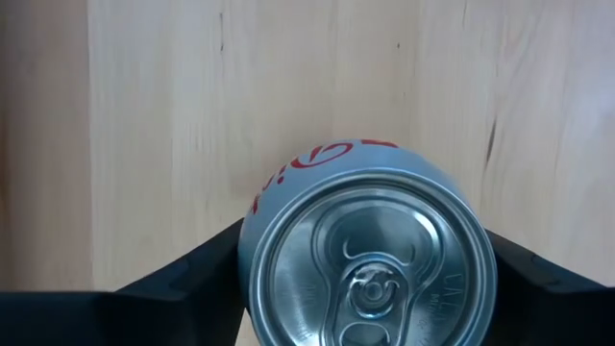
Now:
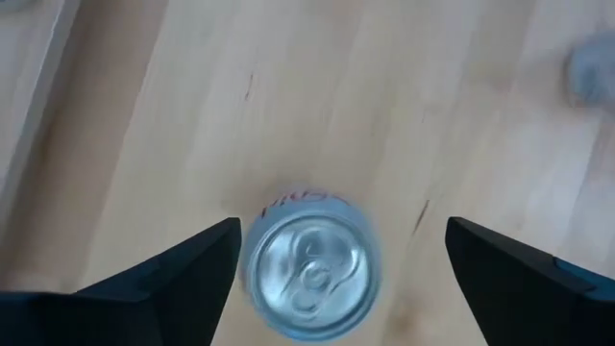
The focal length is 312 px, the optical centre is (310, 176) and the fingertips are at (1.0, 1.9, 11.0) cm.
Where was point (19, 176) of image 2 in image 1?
out of view
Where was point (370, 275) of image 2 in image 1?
[470, 262]
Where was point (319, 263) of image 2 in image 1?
[373, 267]
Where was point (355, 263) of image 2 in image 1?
[439, 248]
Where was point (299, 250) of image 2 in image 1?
[331, 252]
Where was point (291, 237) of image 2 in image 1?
[310, 233]
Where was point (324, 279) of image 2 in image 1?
[389, 290]
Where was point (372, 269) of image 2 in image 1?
[470, 251]
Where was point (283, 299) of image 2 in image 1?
[326, 344]
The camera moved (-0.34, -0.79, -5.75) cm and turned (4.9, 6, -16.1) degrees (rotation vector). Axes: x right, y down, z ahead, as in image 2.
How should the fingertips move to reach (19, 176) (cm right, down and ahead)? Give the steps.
In image 1: out of view, so can't triangulate
Depth by eye ≈ 18.6 cm
Right of the camera ≈ -17.6 cm
Down from the camera ≈ 0.0 cm
From the fingertips = (right, down, depth) − fingertips = (-17.6, 0.0, 18.6) − (1.0, 1.9, 11.0) = (-18.6, -1.9, 7.6) cm
Would the fingertips close on that exact spot? no
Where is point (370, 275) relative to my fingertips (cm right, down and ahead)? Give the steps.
In image 1: (470, 262)
Lens distortion: small
Without the rotation = (470, 262) rotated by (-4.9, -6, 16.1) degrees = (403, 323)
Parallax in y = 323 − 275 = 48 px
Pixels from centre = 323 − 176 = 147 px
Depth = (focal length × move down − pixels from centre × move ahead) / parallax = (312 × (-0.79) − 147 × (-5.75)) / 48 = (-246.48 − (-845.25)) / 48 = 598.77 / 48 = 12.5 cm
Right of the camera = (x − centre x) × depth / focal length = (370 − 310) × 12.5 / 312 = 2.4 cm
Down from the camera = (y − centre y) × depth / focal length = (275 − 176) × 12.5 / 312 = 4.0 cm
From the fingertips = (right, down, depth) − fingertips = (2.4, 4.0, 12.5) − (1.0, 1.9, 11.0) = (1.4, 2.1, 1.5) cm
Would the fingertips close on that exact spot? no
